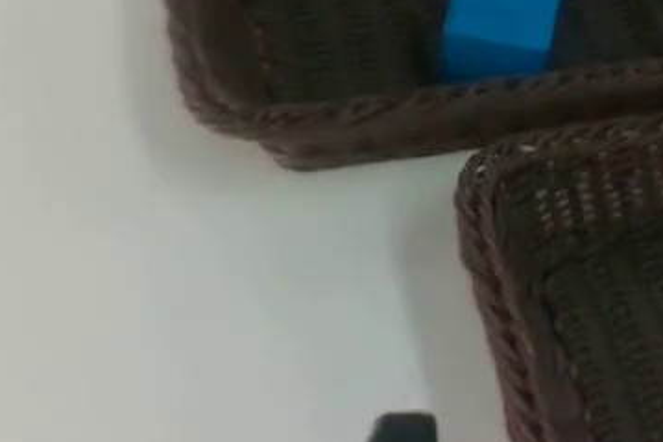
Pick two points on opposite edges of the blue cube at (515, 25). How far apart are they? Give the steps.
True size ~ 4.9 cm
Endpoints: (448, 12), (553, 33)
Apparent size = sqrt((553 - 448)**2 + (33 - 12)**2) = 107 px
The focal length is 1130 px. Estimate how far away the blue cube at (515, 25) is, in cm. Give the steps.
Distance = focal length * true size / apparent size = 1130 * 4.9 / 107 = 51.7 cm
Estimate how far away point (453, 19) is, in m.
0.511
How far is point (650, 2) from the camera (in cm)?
59.4
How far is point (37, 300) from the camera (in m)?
0.492
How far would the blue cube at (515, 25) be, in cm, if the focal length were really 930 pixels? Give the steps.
Distance = focal length * true size / apparent size = 930 * 4.9 / 107 = 42.6 cm
